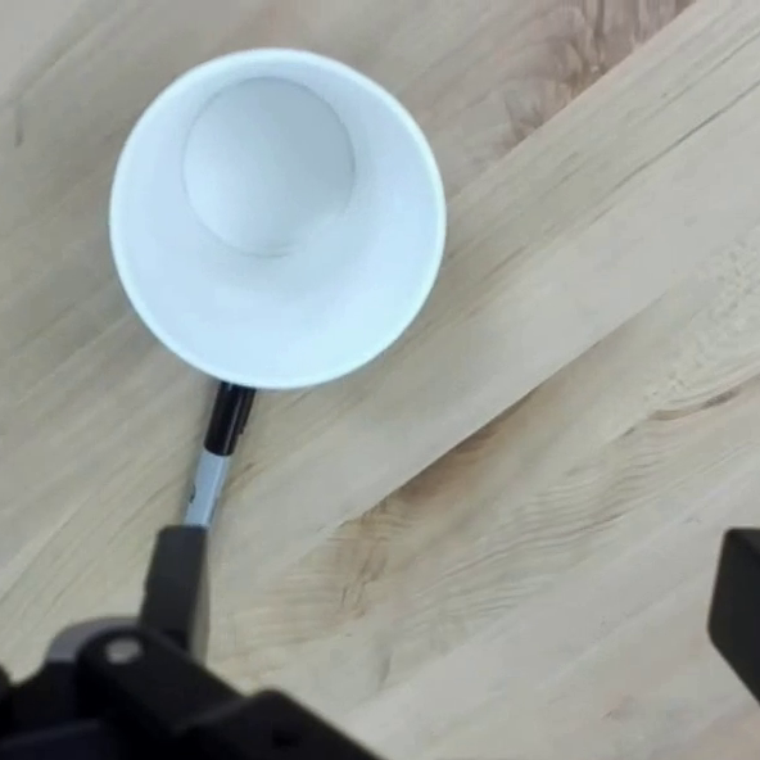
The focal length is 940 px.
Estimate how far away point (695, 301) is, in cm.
37.2
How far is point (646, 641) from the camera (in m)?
0.446
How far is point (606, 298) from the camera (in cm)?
37.1
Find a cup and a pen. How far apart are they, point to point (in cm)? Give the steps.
Cup: pixel (277, 200), depth ≈ 34.2 cm
Pen: pixel (221, 419), depth ≈ 37.3 cm
Gap in the image plane ≈ 8.1 cm
Depth gap = 37.3 - 34.2 = 3.1 cm
Straight-line distance = sqrt(gap in the image plane^2 + depth gap^2) = sqrt(8.1^2 + 3.1^2) = 8.7 cm
